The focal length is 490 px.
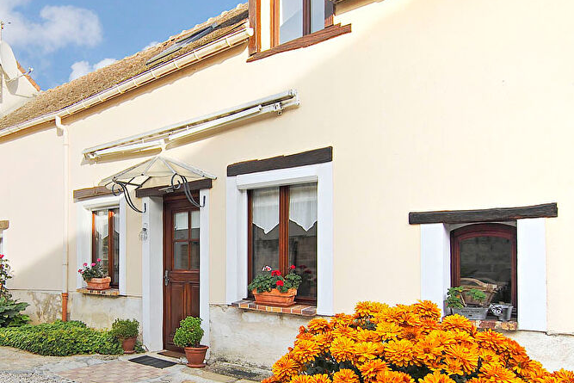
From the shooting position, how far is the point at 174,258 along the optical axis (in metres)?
7.34

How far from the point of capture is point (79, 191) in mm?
8206

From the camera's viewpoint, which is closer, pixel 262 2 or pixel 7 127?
pixel 262 2

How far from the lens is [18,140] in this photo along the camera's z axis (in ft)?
31.0

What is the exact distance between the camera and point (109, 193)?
778cm

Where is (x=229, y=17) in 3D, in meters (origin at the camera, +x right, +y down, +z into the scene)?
(-1.14, -2.87, 8.77)

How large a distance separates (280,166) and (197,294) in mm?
2247

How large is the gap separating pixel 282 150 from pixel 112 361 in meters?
3.84

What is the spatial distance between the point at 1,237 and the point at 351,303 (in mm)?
7995

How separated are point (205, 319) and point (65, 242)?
3.53m

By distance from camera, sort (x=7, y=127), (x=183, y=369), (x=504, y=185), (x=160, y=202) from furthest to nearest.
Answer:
(x=7, y=127)
(x=160, y=202)
(x=183, y=369)
(x=504, y=185)

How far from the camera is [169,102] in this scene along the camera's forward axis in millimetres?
7489

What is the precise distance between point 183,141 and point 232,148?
3.07 feet

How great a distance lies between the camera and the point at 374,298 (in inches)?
219

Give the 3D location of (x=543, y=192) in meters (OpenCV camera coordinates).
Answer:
(2.12, 0.08, 5.06)

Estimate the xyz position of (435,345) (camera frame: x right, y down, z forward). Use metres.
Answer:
(0.46, 0.52, 1.72)

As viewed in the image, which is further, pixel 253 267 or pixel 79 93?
pixel 79 93

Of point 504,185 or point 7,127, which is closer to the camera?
point 504,185

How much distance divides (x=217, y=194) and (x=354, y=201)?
1.94m

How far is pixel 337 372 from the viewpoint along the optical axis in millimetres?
1677

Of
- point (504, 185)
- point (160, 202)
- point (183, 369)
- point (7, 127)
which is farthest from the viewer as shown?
point (7, 127)

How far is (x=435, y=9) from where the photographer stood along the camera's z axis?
5785 mm

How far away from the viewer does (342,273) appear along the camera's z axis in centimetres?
573
